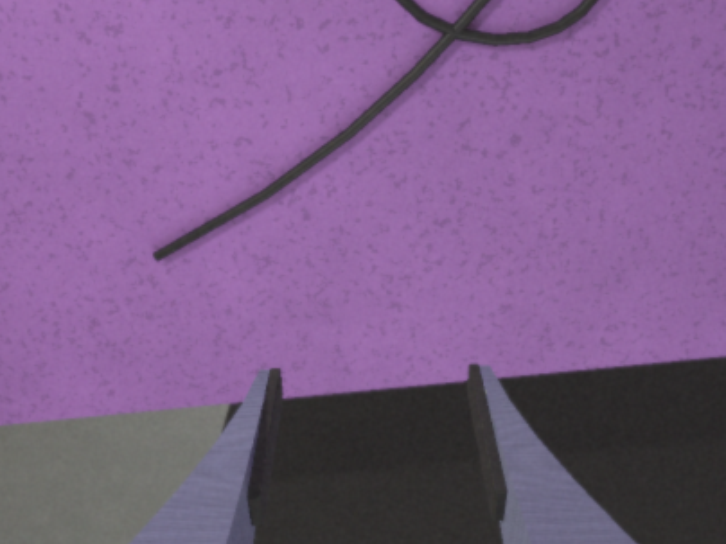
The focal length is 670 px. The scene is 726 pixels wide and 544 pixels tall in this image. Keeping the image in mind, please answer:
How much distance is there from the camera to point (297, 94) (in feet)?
1.002

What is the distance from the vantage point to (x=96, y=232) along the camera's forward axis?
34.4 centimetres

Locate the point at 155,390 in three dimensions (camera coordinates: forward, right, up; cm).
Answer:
(39.7, -12.1, -6.9)

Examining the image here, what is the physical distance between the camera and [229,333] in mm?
375

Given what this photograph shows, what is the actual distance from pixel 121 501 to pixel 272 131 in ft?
4.628

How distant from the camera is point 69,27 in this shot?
293 millimetres

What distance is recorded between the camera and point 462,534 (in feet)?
2.301

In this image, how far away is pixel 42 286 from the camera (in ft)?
1.187

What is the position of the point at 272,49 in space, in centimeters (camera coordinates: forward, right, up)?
(29.5, -4.0, 9.8)

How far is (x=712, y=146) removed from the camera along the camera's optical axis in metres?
0.314

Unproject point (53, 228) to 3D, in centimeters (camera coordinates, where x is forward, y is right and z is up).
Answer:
(34.4, -15.7, 2.2)

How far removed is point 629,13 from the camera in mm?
284

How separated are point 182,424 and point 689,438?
0.973 m

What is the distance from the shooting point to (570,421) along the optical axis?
814 mm

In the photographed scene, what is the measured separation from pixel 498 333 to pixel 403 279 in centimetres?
6.3
